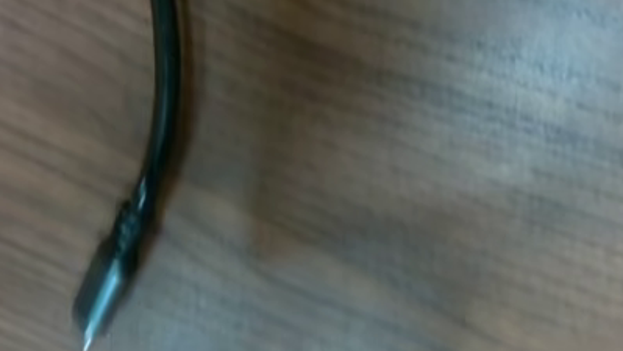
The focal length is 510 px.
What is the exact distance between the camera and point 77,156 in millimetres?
125

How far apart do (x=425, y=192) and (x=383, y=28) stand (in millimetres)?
38

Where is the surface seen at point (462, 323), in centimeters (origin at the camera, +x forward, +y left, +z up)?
(12.3, -3.9, -3.8)

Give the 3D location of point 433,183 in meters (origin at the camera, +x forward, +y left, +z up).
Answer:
(0.116, -0.029, -0.002)

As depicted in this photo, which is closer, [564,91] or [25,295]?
[564,91]

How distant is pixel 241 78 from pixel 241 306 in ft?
0.184

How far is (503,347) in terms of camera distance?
12.3cm

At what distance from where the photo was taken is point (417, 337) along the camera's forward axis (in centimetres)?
12.5

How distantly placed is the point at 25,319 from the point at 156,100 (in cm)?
7.0

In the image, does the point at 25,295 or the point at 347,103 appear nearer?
the point at 347,103

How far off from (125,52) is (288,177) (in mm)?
44

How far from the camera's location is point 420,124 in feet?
0.373

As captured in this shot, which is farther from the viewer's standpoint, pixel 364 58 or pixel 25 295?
pixel 25 295

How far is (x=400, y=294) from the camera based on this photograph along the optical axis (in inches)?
4.86

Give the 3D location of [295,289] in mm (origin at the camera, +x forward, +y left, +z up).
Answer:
(126, 4, -29)

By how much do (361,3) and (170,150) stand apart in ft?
0.178

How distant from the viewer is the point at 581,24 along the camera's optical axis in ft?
0.345

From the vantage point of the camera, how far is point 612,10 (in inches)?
4.08

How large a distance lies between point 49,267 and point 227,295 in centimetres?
4.5

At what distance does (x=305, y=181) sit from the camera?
0.120m

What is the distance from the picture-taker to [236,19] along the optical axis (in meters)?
0.114
